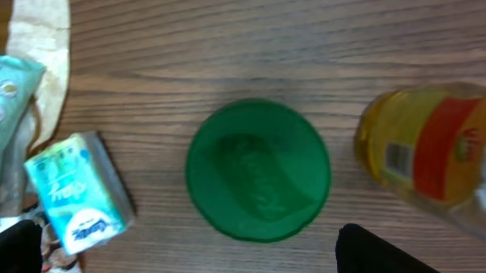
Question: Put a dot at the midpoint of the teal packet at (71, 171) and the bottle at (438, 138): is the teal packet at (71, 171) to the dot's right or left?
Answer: left

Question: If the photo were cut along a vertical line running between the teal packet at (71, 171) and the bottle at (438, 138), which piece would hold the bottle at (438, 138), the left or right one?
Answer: right

